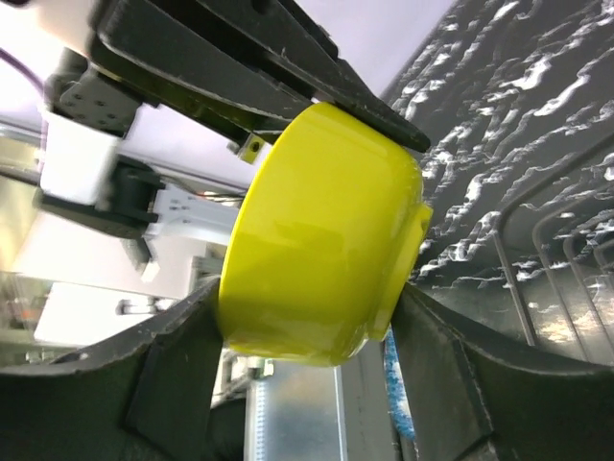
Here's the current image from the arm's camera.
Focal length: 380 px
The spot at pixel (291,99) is 31.1 cm above the counter.
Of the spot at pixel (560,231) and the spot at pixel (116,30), the spot at pixel (560,231) is lower.
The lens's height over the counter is 35.2 cm.
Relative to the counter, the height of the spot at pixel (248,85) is 32.7 cm.
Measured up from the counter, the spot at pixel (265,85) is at 32.1 cm.
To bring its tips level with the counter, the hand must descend 28.8 cm.
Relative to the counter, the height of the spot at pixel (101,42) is 37.9 cm.
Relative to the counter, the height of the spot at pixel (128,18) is 37.1 cm.
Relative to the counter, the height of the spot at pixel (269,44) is 32.4 cm.
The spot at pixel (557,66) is 0.0 cm above the counter.
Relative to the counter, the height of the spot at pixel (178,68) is 35.2 cm.
